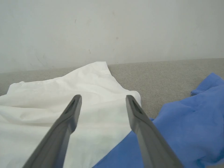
the pale wall seen at (104, 30) camera depth (millimetres) = 449
point (111, 91) camera depth (millimetres) = 264
point (76, 15) camera depth (millimetres) = 413
point (183, 14) camera depth (millimetres) = 407
point (5, 28) camera depth (millimetres) = 441
point (218, 107) camera depth (millimetres) = 184
nearer the camera, point (65, 63) or point (154, 90) = point (154, 90)
the pale wall seen at (104, 30) ↔ point (5, 28) distance (millimetres) = 421
